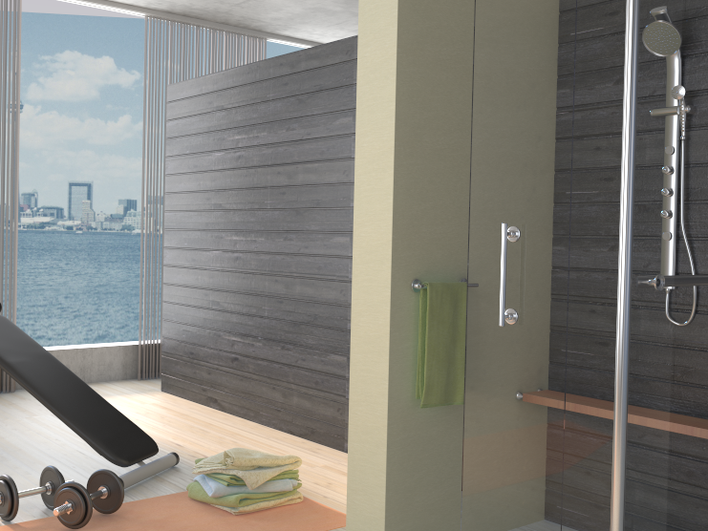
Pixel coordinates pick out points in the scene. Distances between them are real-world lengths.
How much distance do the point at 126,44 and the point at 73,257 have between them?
8.91 metres

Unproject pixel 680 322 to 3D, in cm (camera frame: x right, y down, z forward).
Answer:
(90, 16, 241)

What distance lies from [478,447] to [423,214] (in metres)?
0.81

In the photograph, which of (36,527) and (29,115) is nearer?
(36,527)

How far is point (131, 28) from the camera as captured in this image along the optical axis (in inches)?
1329

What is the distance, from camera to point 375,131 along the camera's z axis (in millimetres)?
2906

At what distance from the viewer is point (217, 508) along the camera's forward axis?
3.42 meters

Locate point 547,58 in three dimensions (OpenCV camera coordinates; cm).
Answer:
(54, -58, 241)

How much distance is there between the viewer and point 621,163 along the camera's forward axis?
2.24m

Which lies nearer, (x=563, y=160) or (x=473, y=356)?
(x=563, y=160)

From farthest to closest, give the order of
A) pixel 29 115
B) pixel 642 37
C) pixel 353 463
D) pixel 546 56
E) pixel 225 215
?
pixel 29 115 > pixel 225 215 > pixel 353 463 > pixel 546 56 > pixel 642 37

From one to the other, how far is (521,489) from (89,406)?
7.26ft

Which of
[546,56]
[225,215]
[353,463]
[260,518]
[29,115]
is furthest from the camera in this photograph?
[29,115]

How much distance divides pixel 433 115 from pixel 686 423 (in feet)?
4.17

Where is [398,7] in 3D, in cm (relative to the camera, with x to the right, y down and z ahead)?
(15, -86, 282)

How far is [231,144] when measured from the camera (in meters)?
5.20

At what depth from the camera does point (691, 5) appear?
2385mm

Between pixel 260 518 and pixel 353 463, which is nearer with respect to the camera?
pixel 353 463

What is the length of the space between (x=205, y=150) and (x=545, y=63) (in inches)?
133

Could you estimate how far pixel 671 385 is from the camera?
2.39 metres

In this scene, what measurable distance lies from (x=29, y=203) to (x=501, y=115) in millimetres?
33613

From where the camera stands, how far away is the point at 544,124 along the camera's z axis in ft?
7.94

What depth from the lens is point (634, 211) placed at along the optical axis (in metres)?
2.24
